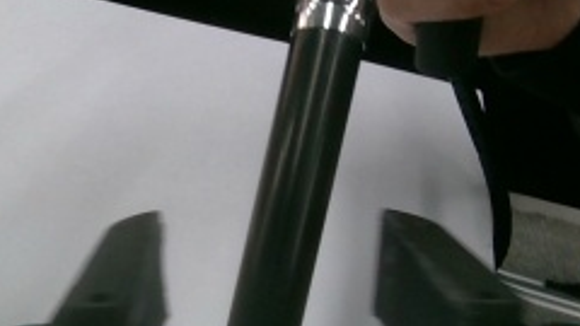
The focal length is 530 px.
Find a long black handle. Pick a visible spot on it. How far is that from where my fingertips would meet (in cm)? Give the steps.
Where the fingertips would meet: pixel (265, 254), depth ≈ 11.4 cm
Long black handle: pixel (320, 68), depth ≈ 8.1 cm
Forward = object depth - fingertip depth = 8.1 - 11.4 = -3.3 cm
Right of the fingertips ≈ 0.6 cm
Down from the fingertips ≈ -3.1 cm
Distance = √(forward² + right² + down²) = √((-3.3)² + 0.6² + (-3.1)²) = 4.6 cm
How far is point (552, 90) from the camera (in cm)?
25.5
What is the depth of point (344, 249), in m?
0.27
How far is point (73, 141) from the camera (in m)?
0.32
